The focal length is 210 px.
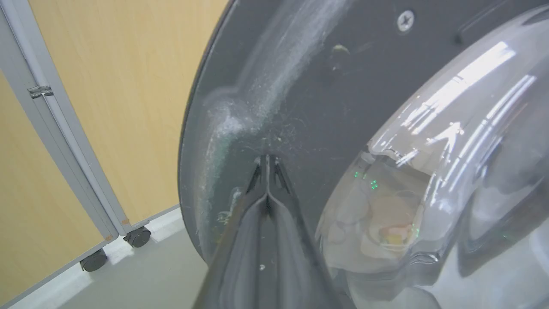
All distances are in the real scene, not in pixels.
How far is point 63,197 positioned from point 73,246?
0.17m

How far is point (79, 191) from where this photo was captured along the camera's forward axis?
0.50 metres

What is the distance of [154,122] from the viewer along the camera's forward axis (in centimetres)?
57.2

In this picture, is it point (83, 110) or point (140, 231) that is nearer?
point (83, 110)

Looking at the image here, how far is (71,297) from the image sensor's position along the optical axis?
54.1 cm

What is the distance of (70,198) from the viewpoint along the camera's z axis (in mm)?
493

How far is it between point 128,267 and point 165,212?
187 millimetres

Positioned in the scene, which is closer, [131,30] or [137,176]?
[131,30]

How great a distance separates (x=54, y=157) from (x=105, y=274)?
1.279 ft

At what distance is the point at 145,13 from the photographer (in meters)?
0.46

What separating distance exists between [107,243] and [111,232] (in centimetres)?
4.1

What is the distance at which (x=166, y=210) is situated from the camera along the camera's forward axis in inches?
28.22

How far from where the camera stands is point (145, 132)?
56.5 centimetres

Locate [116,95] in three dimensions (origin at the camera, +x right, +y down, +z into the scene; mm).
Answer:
(-365, -125, 485)

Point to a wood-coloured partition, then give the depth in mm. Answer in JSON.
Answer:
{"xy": [128, 86], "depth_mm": 494}

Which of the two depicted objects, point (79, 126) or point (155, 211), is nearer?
point (79, 126)

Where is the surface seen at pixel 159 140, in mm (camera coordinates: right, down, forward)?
(-324, -21, 603)

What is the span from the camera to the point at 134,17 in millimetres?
447
